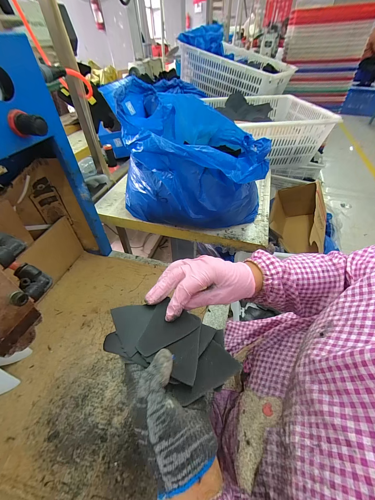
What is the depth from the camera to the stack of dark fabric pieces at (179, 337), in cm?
25.0
